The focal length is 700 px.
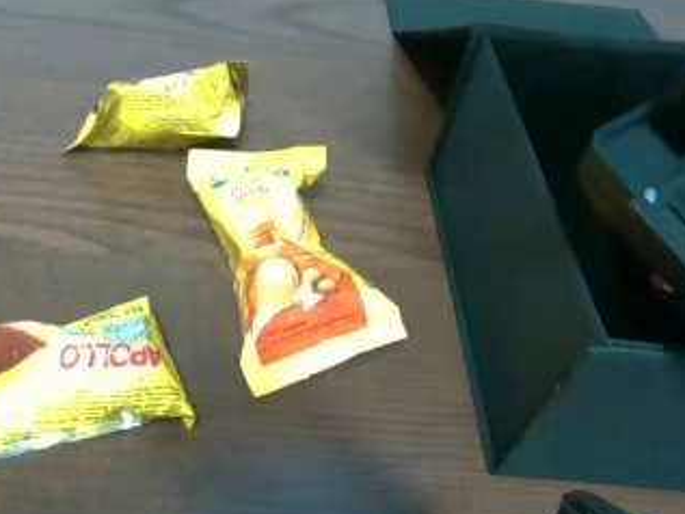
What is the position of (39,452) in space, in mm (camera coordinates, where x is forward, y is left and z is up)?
(230, 106, -69)

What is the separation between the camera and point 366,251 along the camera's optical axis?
0.337 metres

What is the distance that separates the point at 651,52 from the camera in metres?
0.347

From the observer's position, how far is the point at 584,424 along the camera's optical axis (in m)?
0.237

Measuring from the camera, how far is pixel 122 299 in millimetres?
287

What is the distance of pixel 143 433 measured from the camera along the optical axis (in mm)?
245

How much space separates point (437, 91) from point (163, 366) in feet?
0.933

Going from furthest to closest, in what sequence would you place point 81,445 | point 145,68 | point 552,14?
point 552,14 → point 145,68 → point 81,445

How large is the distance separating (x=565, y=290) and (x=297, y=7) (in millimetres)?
356

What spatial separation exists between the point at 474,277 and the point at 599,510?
0.709ft

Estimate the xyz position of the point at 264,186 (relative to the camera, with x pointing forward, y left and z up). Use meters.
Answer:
(0.308, 0.035, 0.031)

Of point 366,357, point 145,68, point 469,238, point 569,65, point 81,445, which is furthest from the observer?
point 145,68

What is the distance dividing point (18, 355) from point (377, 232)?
0.183 m

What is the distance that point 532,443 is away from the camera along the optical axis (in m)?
0.247

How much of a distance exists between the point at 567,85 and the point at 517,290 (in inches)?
5.30

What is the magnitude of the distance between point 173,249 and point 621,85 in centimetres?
22.2

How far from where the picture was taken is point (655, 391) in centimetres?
22.6

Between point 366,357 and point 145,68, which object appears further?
point 145,68

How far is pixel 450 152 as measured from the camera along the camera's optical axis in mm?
357

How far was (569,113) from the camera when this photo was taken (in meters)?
0.363

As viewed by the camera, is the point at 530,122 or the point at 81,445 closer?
the point at 81,445

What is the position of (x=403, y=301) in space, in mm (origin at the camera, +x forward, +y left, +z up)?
(318, -25, -20)
